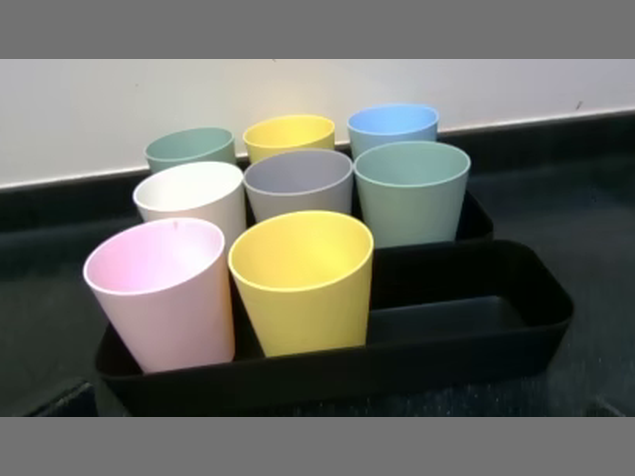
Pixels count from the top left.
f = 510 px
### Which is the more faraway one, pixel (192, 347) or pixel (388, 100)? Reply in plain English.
When pixel (192, 347) and pixel (388, 100) are compared by camera distance, the farther is pixel (388, 100).

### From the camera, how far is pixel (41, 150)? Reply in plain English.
The camera is separated from pixel (41, 150) by 19.4 inches.

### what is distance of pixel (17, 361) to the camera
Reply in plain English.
From the lens, pixel (17, 361) is about 13.6 inches away.

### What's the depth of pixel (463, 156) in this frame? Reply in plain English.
The depth of pixel (463, 156) is 13.6 inches.

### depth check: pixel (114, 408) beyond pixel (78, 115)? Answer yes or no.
No

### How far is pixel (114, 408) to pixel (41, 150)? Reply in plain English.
The distance of pixel (114, 408) from pixel (41, 150) is about 12.1 inches.

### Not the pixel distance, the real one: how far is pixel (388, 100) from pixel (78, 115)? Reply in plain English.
The distance from pixel (388, 100) to pixel (78, 115) is 11.6 inches.

